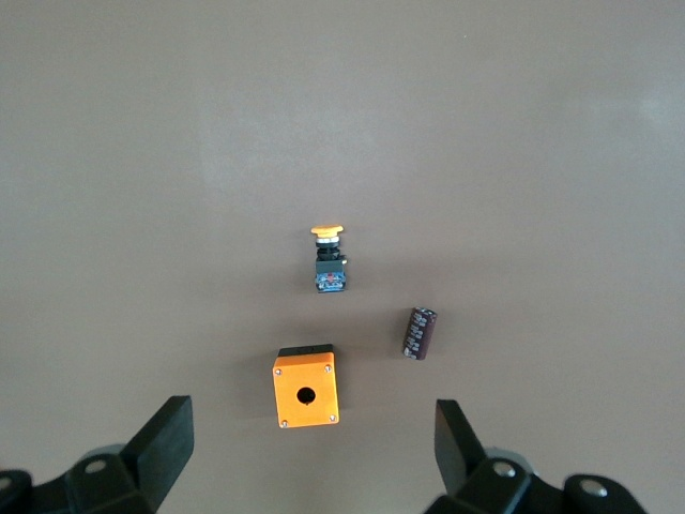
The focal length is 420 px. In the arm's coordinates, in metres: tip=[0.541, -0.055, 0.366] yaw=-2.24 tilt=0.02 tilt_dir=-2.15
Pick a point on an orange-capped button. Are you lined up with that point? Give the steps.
Orange-capped button: pixel (329, 263)
Spot straight below the gripper: (327, 275)
Gap right in the image ≈ 0.002 m
Gap up in the image ≈ 0.014 m
Image right, in the arm's axes = (cos(yaw), sin(yaw)) = (cos(-2.24), sin(-2.24)) = (-0.620, -0.784)
Image up, in the arm's axes = (-sin(yaw), cos(yaw)) = (0.784, -0.620)
Move = gap right × image right + gap up × image up = 0.002 × (-0.620, -0.784) + 0.014 × (0.784, -0.620) = (0.010, -0.010) m
Goal = tip + move = (0.541, -0.055) + (0.010, -0.010) = (0.551, -0.065) m
Length of the move = √(0.010² + (-0.010)²) = 0.014 m
Lined up (within 0.02 m)? 0.014 < 0.02, so yes
